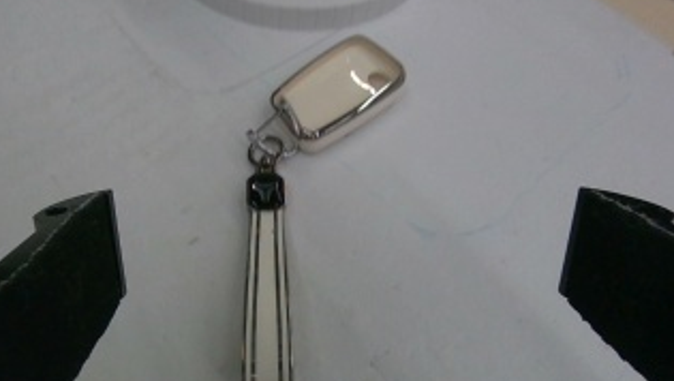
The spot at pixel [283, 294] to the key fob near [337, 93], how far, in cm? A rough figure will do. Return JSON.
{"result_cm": 10}
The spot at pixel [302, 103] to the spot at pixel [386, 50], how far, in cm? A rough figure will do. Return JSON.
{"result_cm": 5}
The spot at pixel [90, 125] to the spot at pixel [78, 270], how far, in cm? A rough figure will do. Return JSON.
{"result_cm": 16}
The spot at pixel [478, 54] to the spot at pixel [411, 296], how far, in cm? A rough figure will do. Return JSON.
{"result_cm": 15}
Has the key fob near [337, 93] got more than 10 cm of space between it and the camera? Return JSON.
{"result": true}
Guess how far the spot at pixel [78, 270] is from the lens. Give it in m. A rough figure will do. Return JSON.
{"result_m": 0.08}
